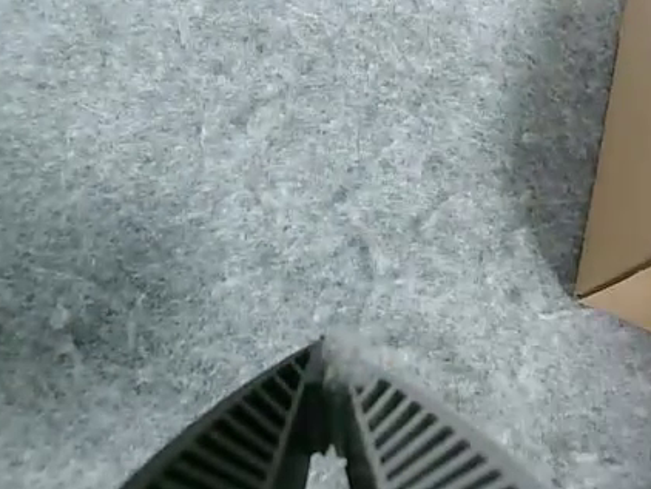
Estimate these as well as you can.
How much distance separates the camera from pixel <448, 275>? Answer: 20.4 cm
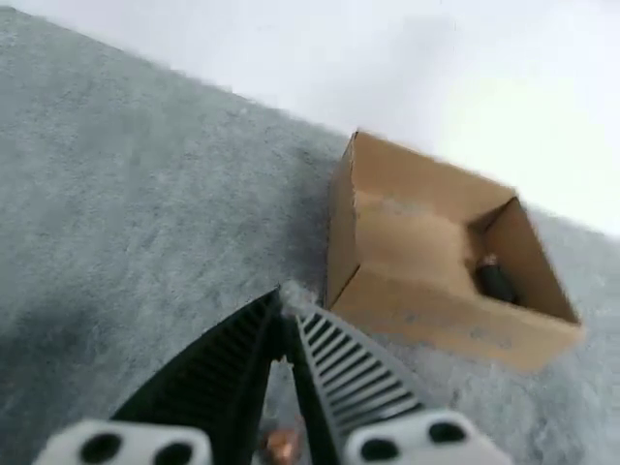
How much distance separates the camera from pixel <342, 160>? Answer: 34.9 cm
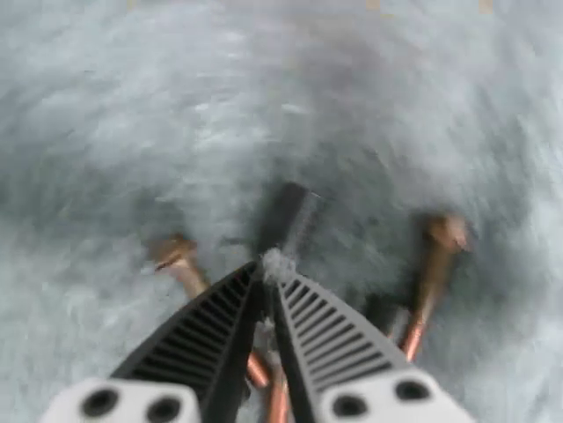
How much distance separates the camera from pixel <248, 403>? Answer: 17.2 cm
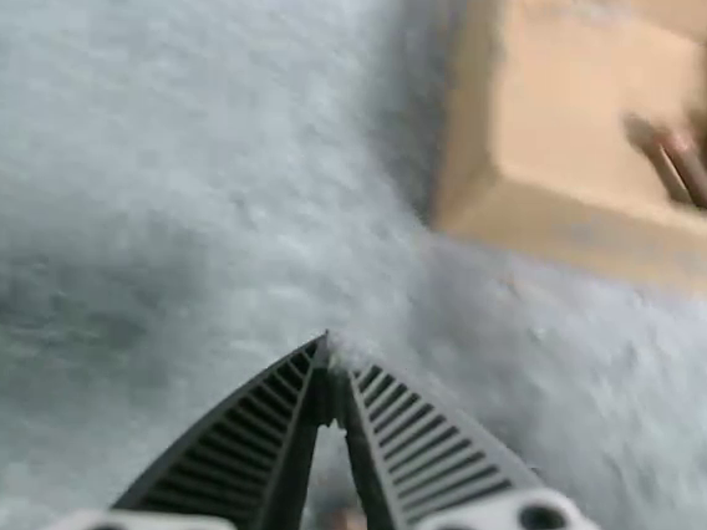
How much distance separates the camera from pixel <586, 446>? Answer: 19.1 cm
